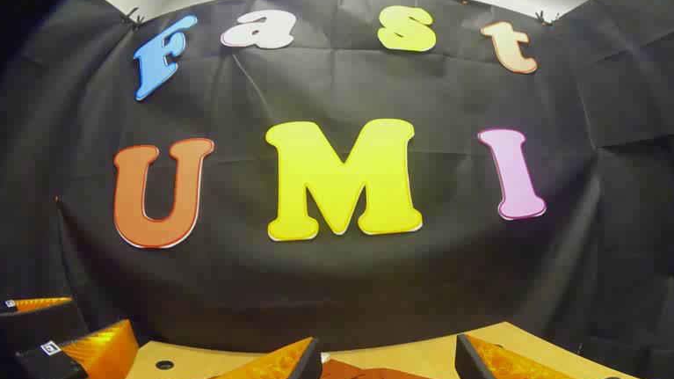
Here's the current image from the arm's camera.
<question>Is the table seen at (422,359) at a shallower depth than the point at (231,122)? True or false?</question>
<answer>True</answer>
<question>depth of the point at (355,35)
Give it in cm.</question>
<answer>73.3cm</answer>
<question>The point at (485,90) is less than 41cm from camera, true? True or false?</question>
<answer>False</answer>
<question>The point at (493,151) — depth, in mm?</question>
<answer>679mm</answer>
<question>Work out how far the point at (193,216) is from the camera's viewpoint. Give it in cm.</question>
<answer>62.6cm</answer>
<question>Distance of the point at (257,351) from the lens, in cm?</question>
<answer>62.9cm</answer>
